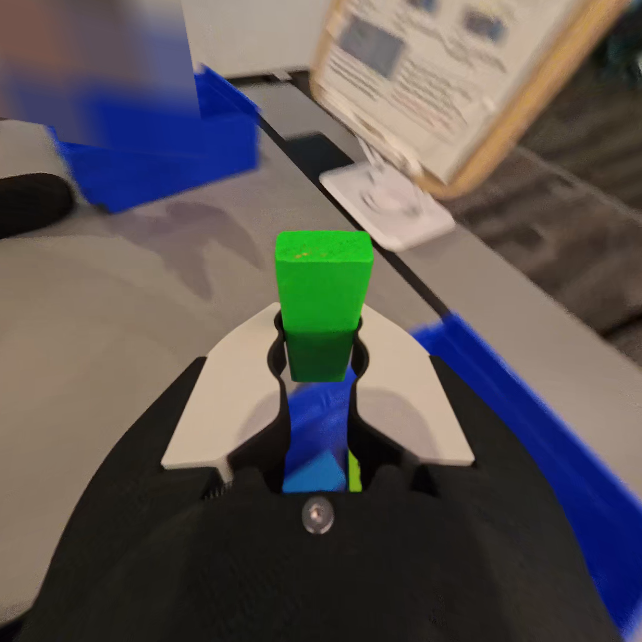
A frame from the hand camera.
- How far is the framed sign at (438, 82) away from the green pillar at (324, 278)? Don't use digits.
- Thirty-four centimetres.
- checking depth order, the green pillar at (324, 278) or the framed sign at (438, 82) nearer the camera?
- The green pillar.
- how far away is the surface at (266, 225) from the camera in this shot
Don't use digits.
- Forty-six centimetres.
